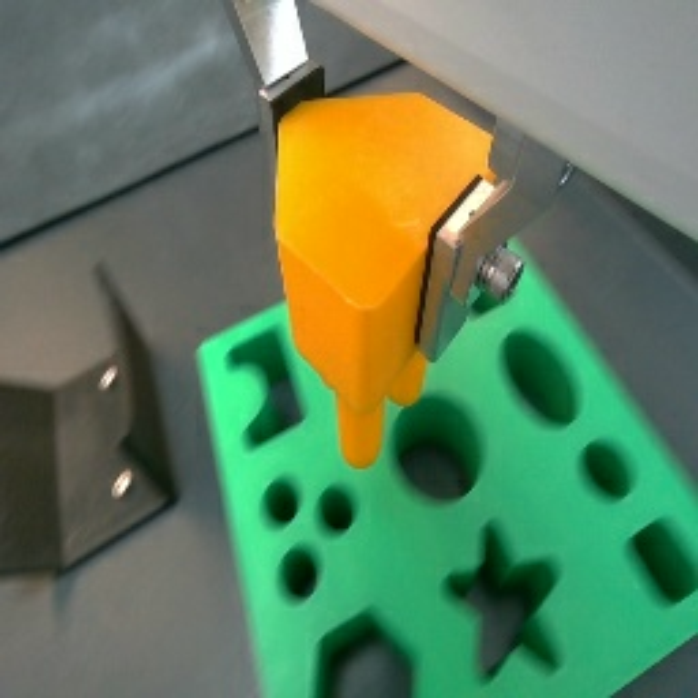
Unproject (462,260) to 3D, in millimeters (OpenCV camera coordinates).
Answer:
(31, -17, 110)

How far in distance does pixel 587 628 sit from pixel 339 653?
0.421 feet

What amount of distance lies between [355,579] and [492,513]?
7.6cm

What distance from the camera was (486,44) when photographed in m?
0.070

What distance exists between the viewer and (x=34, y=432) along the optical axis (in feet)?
1.018

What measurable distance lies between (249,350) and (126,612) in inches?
5.76

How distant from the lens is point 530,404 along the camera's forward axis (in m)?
0.295

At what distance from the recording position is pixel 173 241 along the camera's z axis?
0.414 meters

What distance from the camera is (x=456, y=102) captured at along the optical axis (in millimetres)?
464

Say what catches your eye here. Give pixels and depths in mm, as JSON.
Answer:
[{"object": "block", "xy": [410, 560], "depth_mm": 216}]

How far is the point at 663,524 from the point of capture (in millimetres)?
214

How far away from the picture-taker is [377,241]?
110mm

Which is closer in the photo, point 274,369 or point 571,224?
point 274,369

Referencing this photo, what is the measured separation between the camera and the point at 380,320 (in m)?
0.109

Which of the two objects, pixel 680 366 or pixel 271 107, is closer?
pixel 271 107

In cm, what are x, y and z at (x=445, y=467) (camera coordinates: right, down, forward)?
(7.0, 5.9, 28.3)

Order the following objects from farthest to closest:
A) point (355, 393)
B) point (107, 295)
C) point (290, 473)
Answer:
point (107, 295) > point (290, 473) > point (355, 393)

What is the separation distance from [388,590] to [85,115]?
1.470 feet
